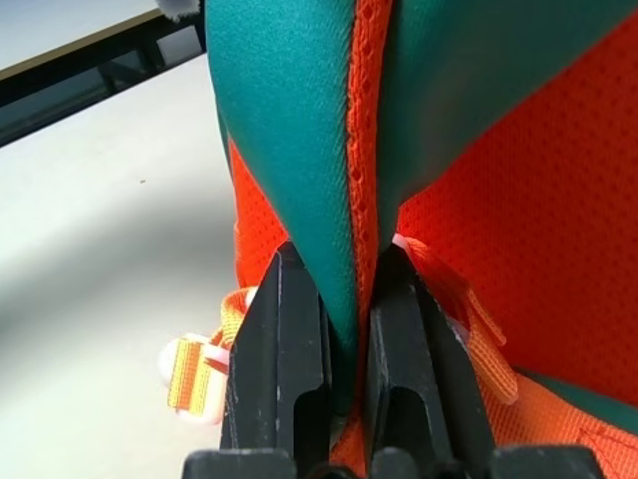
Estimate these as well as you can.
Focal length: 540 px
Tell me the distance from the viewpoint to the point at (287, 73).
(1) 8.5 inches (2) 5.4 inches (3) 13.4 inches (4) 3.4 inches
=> 4
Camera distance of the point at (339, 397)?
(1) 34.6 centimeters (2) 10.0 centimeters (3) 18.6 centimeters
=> 2
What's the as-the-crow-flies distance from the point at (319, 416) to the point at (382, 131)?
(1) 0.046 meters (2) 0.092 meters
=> 1
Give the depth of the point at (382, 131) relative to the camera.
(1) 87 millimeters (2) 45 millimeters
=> 1
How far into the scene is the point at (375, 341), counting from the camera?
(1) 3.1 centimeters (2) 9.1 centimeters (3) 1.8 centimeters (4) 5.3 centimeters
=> 2
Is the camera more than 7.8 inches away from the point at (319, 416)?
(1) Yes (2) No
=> 2
